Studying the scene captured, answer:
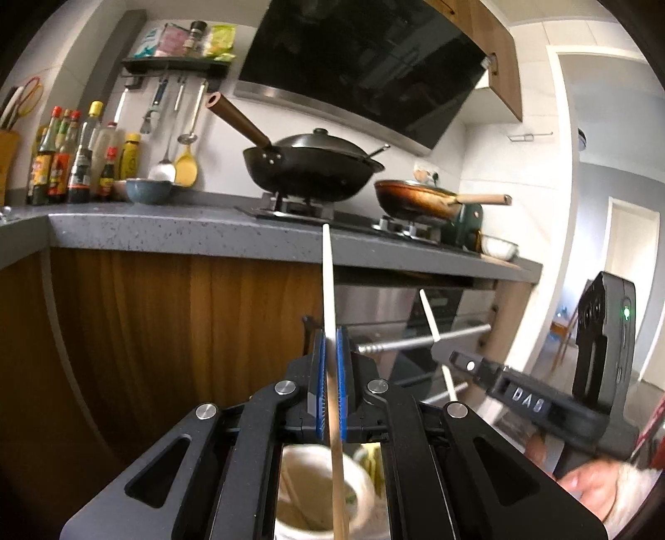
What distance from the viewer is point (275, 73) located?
0.63 m

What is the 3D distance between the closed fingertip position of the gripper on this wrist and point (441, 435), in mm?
79

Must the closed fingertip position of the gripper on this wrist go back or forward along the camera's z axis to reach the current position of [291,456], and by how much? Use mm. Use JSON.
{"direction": "forward", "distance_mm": 23}

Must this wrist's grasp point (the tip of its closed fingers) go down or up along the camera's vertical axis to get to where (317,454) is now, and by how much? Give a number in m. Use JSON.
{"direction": "down", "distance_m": 0.102}

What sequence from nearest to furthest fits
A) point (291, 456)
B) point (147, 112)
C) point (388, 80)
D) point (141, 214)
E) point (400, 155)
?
point (291, 456), point (141, 214), point (147, 112), point (388, 80), point (400, 155)

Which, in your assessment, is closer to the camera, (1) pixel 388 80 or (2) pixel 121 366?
(2) pixel 121 366

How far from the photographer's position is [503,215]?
1.04 m

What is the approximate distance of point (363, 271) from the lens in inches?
19.60

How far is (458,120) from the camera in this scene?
115.2 cm

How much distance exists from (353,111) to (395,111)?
6.84 inches

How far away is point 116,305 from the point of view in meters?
0.27

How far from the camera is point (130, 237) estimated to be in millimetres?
236

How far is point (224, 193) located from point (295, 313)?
0.60 meters

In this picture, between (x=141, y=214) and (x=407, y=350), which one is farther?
(x=407, y=350)

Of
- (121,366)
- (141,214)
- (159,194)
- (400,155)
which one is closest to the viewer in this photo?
(141,214)

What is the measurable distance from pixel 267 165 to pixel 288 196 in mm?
111

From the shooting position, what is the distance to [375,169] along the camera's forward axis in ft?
1.97

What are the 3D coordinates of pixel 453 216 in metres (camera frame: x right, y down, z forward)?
(0.391, -0.190, 0.754)

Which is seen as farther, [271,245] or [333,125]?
[333,125]

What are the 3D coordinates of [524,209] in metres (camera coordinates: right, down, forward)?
(0.905, -0.307, 0.932)

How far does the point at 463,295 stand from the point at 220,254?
1.906ft

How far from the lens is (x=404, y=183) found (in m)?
0.71

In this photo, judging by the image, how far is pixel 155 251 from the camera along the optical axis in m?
0.26

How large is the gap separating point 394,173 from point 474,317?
2.356 feet

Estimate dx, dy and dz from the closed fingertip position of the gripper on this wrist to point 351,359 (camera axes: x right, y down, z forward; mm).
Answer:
(7, -2, -37)

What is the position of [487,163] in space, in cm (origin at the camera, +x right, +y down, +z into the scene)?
(83.1, -59.7, 110.3)

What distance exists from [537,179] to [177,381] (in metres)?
1.46
